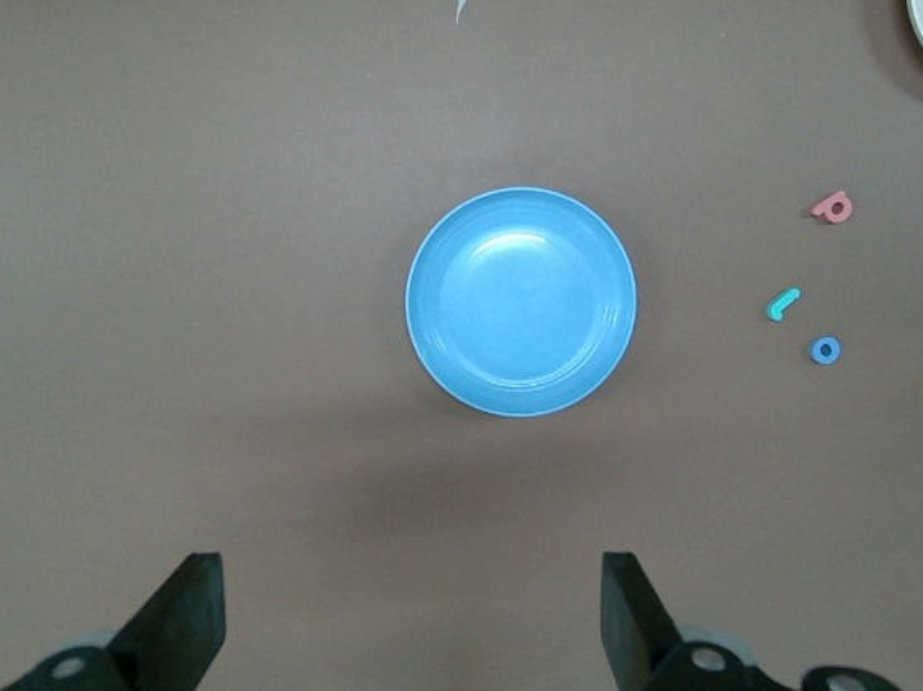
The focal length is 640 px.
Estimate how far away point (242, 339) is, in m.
0.573
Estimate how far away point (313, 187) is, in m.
0.559
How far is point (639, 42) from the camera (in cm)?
55.0
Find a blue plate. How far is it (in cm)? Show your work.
Position in the image: (521, 293)
Edge pixels: (406, 301), (636, 301)
Size in pixels = 636 - 406 = 230 px
Actual size ~ 19.7 cm
Depth = focal length * actual size / size in pixels = 640 * 19.7 / 230 = 54.8 cm
